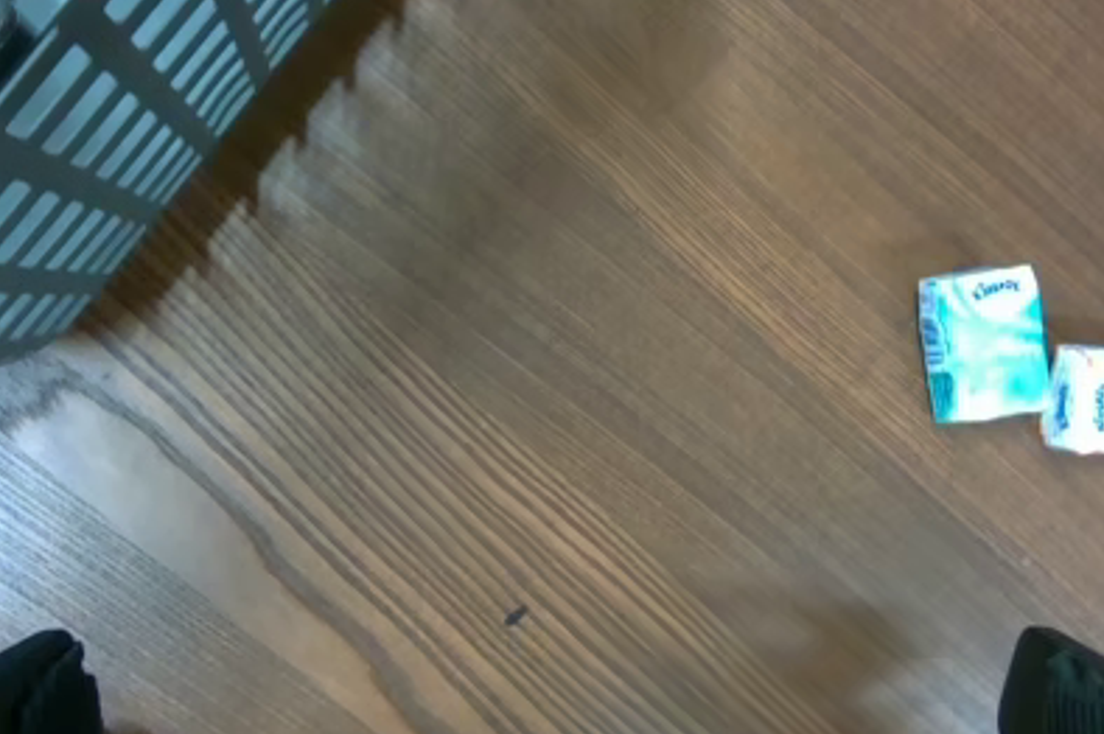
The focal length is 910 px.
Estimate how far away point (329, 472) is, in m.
0.429
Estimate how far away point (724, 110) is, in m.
0.451
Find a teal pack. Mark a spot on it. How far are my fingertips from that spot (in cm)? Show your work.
Where the fingertips would meet: at (542, 681), depth: about 9.5 cm
Teal pack: at (982, 323), depth: about 43.8 cm
Forward = object depth - fingertip depth = 43.8 - 9.5 = 34.3 cm
Right of the fingertips: about 20.9 cm
Down from the fingertips: about -5.1 cm
Distance = sqrt(forward^2 + right^2 + down^2) = sqrt(34.3^2 + 20.9^2 + (-5.1)^2) = 40.5 cm
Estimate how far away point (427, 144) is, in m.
0.433
